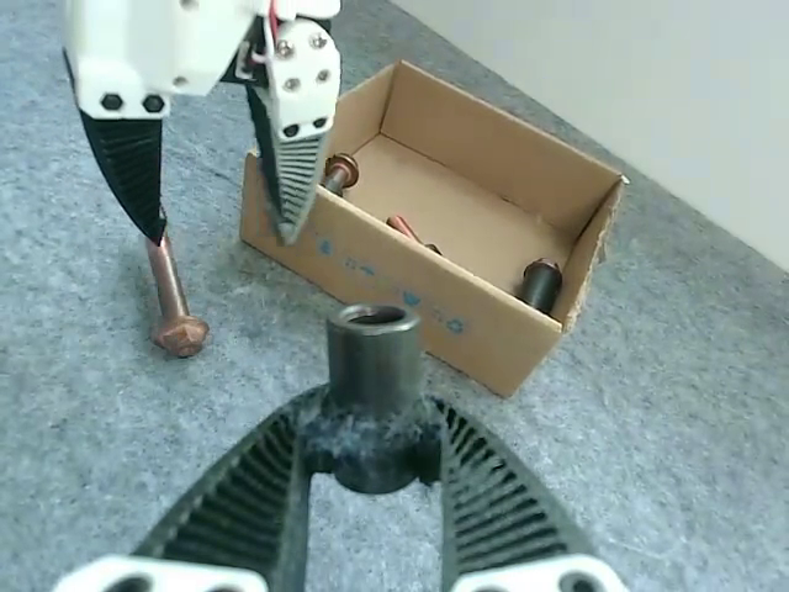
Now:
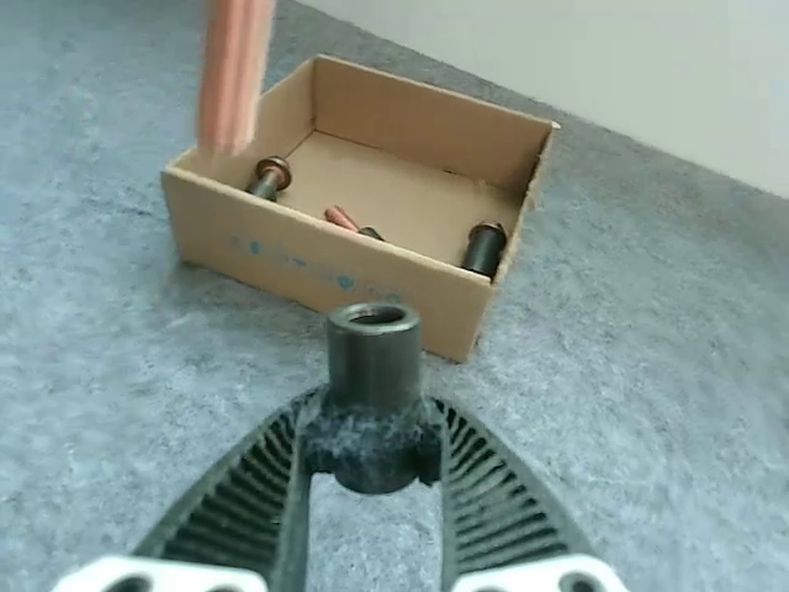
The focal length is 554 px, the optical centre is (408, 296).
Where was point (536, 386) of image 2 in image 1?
[572, 435]
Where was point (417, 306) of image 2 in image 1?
[477, 331]
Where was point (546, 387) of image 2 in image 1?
[581, 438]
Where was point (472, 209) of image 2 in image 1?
[531, 243]
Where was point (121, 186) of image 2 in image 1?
[204, 145]
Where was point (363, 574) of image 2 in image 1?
[379, 582]
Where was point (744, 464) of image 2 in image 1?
[759, 562]
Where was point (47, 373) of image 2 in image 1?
[107, 311]
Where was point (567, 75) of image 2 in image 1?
[647, 136]
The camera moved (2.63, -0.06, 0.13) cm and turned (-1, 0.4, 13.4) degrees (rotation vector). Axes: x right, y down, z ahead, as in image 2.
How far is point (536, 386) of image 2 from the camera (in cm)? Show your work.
In image 1: (572, 435)
Lens distortion: small
With the camera's turn undone = (572, 435) rotated by (1, -0.4, -13.4) degrees = (594, 384)
Shift in x = 594 - 536 = 58 px
Pixels from centre = 594 - 408 = 186 px
Depth = (focal length * move right - pixels from centre * move ahead) / shift = (554 * 2.63 - 186 * 0.13) / 58 = (1457.02 - 24.18) / 58 = 1432.84 / 58 = 24.7 cm
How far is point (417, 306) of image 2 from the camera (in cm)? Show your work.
In image 1: (477, 331)
Lens distortion: small
With the camera's turn undone = (477, 331) rotated by (1, -0.4, -13.4) degrees = (478, 305)
Shift in x = 478 - 417 = 61 px
Pixels from centre = 478 - 408 = 70 px
Depth = (focal length * move right - pixels from centre * move ahead) / shift = (554 * 2.63 - 70 * 0.13) / 61 = (1457.02 - 9.1) / 61 = 1447.92 / 61 = 23.7 cm
